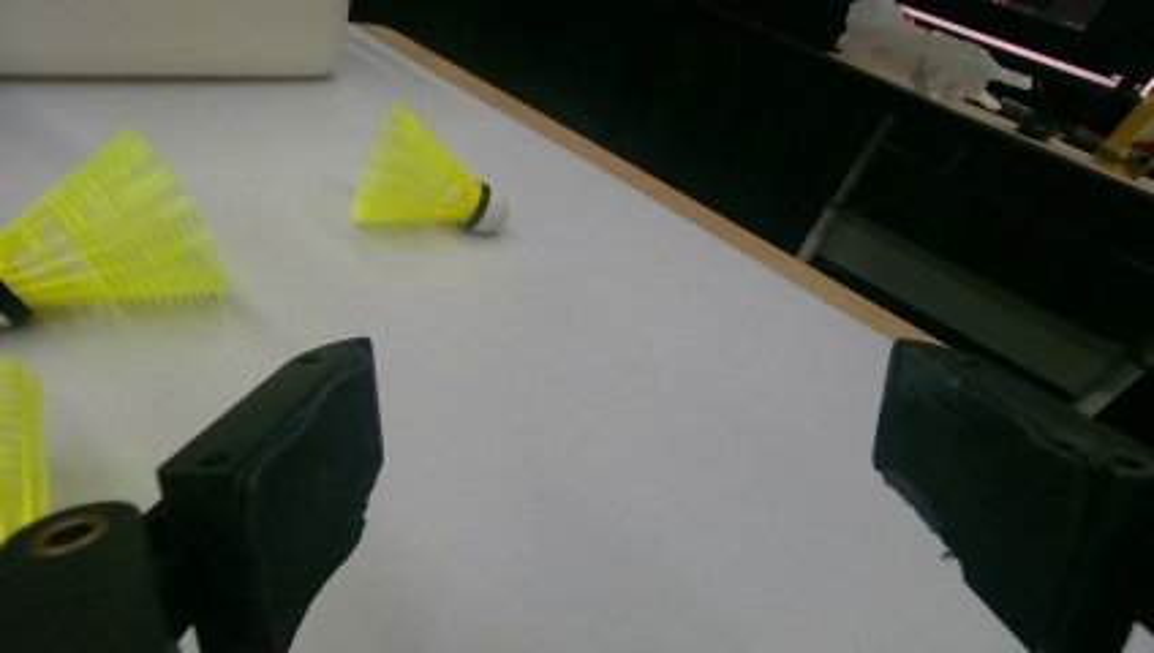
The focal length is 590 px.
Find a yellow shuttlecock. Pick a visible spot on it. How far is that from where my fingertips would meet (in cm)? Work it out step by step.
Where the fingertips would meet: pixel (622, 360), depth ≈ 11.2 cm
Yellow shuttlecock: pixel (110, 243), depth ≈ 20.6 cm
Ahead = object depth - fingertip depth = 20.6 - 11.2 = 9.4 cm
Right of the fingertips ≈ -17.2 cm
Down from the fingertips ≈ -3.6 cm
Distance = √(ahead² + right² + down²) = √(9.4² + (-17.2)² + (-3.6)²) = 19.9 cm
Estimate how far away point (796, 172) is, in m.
1.594
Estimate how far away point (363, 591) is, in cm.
16.8
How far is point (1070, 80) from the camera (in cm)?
127.6
